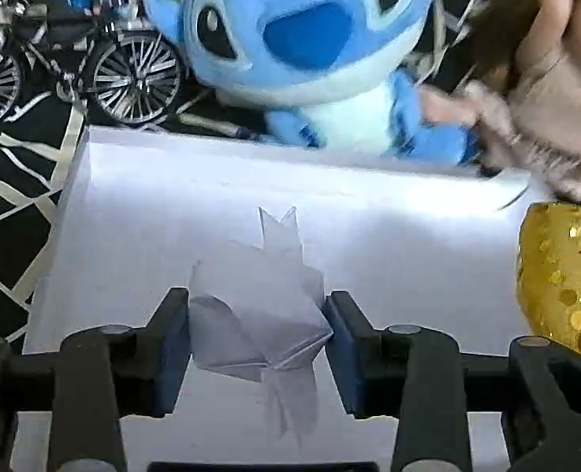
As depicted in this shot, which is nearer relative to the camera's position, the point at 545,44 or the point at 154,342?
the point at 154,342

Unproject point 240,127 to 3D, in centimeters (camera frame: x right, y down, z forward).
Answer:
(-3.6, -7.8, 41.8)

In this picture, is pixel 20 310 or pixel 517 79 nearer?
pixel 20 310

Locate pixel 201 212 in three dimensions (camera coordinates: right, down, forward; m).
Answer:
(-0.051, -0.013, 0.334)

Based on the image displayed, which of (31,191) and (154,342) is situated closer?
(154,342)

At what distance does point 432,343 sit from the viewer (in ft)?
0.317

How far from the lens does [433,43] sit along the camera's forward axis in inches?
17.85

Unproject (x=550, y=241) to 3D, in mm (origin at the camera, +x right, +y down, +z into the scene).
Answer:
(93, 4, 198)

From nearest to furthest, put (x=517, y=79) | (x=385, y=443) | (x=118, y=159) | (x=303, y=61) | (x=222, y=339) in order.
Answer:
1. (x=222, y=339)
2. (x=385, y=443)
3. (x=303, y=61)
4. (x=118, y=159)
5. (x=517, y=79)

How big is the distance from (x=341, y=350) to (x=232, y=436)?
0.452ft

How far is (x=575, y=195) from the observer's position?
43.4 centimetres

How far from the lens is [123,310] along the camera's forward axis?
0.894 feet

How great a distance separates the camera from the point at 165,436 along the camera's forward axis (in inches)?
9.05

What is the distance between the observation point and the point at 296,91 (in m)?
0.328

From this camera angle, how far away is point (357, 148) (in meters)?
0.368

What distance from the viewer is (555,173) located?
43.7 cm

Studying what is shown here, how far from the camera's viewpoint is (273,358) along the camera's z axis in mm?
130

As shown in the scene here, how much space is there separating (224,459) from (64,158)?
219 millimetres

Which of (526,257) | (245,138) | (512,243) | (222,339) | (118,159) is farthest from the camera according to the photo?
(245,138)

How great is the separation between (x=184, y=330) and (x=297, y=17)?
0.699ft

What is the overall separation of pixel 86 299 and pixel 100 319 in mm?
14

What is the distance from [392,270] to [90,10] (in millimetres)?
255

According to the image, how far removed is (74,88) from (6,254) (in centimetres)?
14.0
